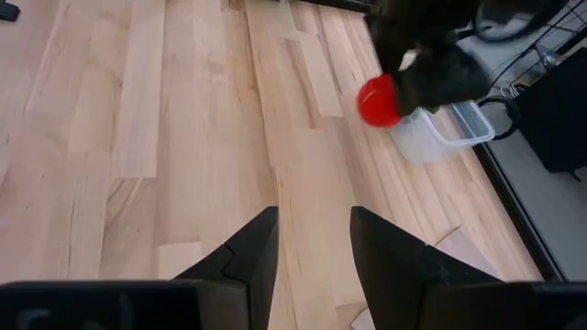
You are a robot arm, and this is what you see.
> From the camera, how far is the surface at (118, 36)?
Approx. 0.434 meters.
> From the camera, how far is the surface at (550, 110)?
Approx. 2.064 meters.
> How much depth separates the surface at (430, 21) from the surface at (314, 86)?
Approx. 0.269 meters.
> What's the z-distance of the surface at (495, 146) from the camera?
Approx. 2.066 meters.
